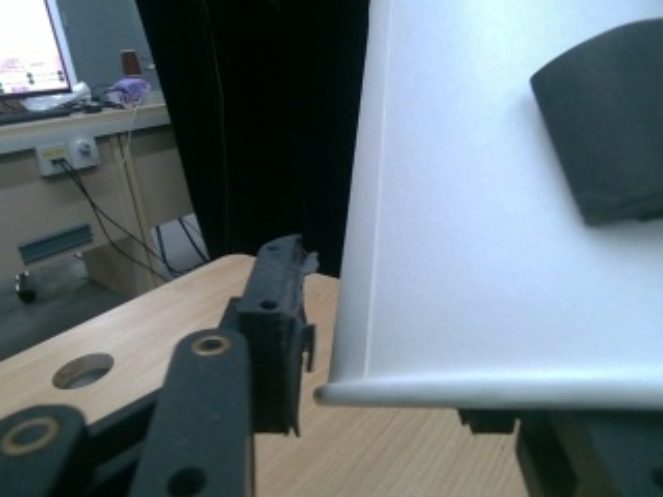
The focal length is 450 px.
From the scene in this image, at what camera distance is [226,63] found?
49.76 inches

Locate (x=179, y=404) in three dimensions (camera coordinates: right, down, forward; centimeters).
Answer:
(-2.1, 2.1, 6.1)

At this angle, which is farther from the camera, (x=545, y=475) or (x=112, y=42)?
(x=112, y=42)

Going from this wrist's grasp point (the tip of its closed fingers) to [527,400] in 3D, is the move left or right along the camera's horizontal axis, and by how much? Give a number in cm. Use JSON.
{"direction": "right", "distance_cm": 2.0}

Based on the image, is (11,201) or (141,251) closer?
(11,201)

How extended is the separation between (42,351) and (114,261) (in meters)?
1.411

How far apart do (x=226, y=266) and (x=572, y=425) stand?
0.530 metres

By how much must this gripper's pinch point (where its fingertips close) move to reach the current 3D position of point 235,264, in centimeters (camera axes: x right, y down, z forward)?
(-12.8, 1.2, 45.3)

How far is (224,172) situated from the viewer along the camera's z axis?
1.377 meters

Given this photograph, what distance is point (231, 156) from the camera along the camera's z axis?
4.456 feet

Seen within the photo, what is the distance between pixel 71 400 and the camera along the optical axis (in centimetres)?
34.5

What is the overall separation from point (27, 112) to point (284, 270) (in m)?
1.703

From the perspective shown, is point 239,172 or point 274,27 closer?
point 274,27

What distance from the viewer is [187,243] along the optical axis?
179.1 cm

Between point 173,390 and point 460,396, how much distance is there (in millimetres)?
41

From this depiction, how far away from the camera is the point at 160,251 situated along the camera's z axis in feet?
5.564

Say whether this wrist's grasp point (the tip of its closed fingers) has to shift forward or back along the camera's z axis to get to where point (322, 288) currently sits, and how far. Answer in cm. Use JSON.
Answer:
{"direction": "forward", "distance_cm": 37.2}

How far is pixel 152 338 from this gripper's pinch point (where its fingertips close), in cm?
36.1

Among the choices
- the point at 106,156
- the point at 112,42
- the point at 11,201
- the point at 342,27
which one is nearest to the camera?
the point at 342,27

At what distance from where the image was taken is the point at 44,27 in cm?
149.6

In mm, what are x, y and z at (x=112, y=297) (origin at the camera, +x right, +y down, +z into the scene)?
(-876, 195, 1767)

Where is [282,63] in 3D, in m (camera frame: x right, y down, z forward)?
(-0.141, -0.531, 1.282)

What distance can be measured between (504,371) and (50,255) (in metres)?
1.560

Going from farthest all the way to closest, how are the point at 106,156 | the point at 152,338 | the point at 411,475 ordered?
the point at 106,156, the point at 152,338, the point at 411,475

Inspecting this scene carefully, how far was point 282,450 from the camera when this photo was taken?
28.6cm

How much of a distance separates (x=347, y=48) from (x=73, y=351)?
3.256 ft

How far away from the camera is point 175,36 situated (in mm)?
1261
